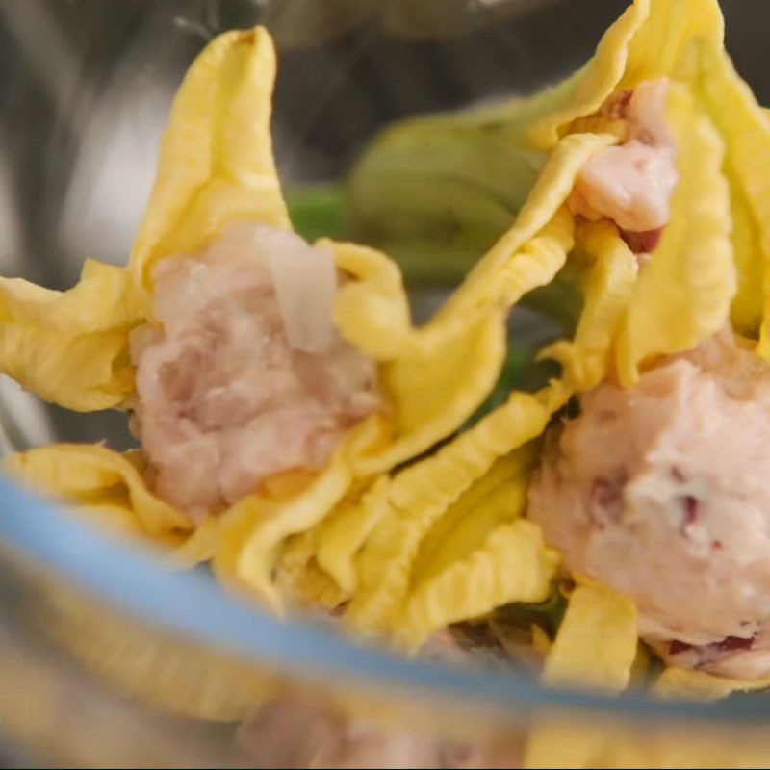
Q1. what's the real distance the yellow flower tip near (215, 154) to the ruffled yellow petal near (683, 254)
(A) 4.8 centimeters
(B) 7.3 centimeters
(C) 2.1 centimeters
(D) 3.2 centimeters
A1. B

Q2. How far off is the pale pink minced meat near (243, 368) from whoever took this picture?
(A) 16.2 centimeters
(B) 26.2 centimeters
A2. B

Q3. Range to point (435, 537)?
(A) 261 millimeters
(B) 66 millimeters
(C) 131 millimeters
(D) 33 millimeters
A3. A

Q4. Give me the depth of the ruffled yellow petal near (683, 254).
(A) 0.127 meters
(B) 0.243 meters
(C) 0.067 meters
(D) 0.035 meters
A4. B

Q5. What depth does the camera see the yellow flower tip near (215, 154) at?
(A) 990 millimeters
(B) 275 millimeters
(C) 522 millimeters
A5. B

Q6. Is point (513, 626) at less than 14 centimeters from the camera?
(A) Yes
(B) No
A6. B

